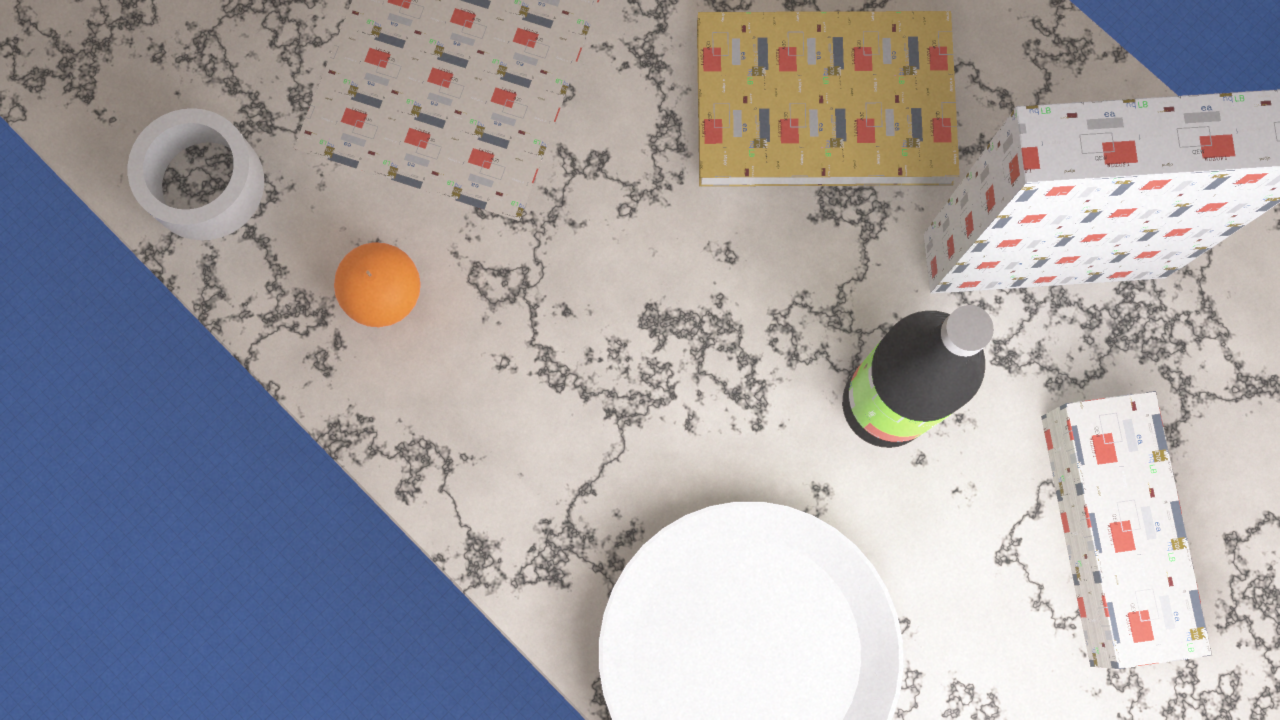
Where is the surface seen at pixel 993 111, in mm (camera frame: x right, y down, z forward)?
(312, -219, 1232)

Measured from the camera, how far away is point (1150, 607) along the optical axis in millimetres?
1082

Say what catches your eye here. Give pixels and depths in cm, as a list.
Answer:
- bottle (918,375): 96.4 cm

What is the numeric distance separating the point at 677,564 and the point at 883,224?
0.344m

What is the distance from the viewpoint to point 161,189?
1.215 metres

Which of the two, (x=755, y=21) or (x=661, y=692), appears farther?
(x=755, y=21)

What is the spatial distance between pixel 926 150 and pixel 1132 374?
0.849ft

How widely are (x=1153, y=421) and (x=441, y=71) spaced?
67.1 cm

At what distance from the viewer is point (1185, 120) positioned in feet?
2.993

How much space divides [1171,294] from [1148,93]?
183 mm

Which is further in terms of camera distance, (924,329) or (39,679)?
(39,679)

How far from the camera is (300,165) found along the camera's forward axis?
122.1 centimetres

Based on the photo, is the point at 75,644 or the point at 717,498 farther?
the point at 75,644

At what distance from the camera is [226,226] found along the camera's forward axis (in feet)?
3.909

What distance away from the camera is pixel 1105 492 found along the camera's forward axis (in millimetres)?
1098

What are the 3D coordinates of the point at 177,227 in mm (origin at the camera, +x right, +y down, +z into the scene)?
(-388, -111, 1173)

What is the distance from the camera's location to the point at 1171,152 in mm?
908

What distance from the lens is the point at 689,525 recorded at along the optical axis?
3.696ft
